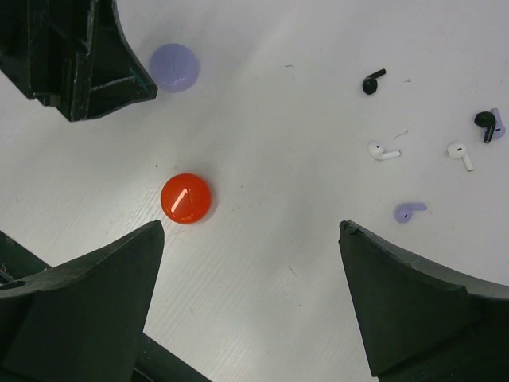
If I push the black earbud at (x=370, y=83) from its left side, will it move away from the centre or toward the centre of the photo? away from the centre
Which side of the orange disc is the midpoint between the black earbud at (x=370, y=83) and the orange disc, right or left? right
With pixel rows counted downward from the top edge, which has the larger row number, the black earbud at (x=370, y=83) or the orange disc? the orange disc
